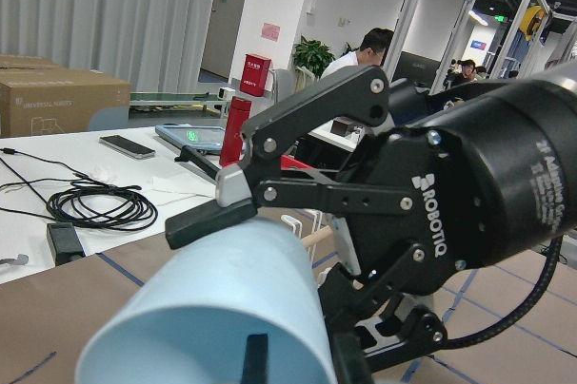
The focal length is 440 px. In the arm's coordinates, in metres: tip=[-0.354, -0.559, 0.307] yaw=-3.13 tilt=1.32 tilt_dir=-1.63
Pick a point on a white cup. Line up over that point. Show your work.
White cup: at (239, 283)
Where the gripper would land: (303, 376)
Gap right in the picture: about -0.032 m
Gap up in the picture: about -0.003 m
Picture right, in the arm's axes = (cos(yaw), sin(yaw)) = (cos(-3.13), sin(-3.13)) = (-1.000, -0.012)
Picture up, in the arm's axes = (-sin(yaw), cos(yaw)) = (0.012, -1.000)
Move = gap right * picture right + gap up * picture up = -0.032 * (-1.000, -0.012) + (-0.003) * (0.012, -1.000) = (0.032, 0.003) m
Target = tip + move = (-0.354, -0.559) + (0.032, 0.003) = (-0.322, -0.556) m
Distance to move = sqrt(0.032^2 + 0.003^2) = 0.032 m
Lined up before moving (within 0.02 m)? 0.032 >= 0.02, so no
